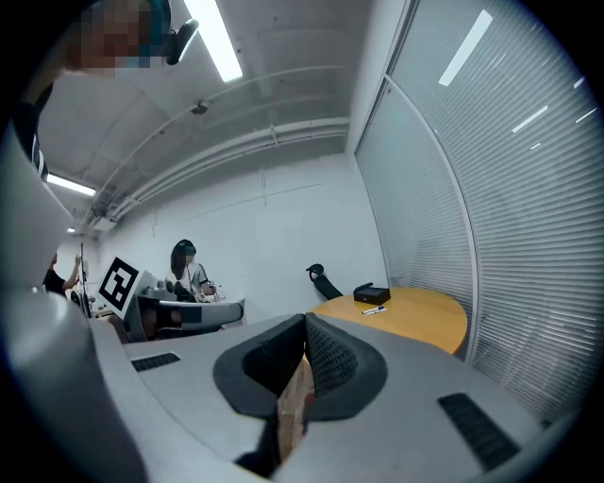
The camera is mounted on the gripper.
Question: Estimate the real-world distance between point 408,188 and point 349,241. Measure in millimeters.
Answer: 1137 millimeters

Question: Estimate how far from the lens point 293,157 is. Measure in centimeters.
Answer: 233.0 centimeters

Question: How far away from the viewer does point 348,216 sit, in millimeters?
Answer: 2115 millimeters

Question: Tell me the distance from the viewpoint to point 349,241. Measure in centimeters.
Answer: 207.1 centimeters

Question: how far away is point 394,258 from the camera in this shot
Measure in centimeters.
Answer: 150.2 centimeters

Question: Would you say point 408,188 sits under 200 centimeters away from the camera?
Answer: yep

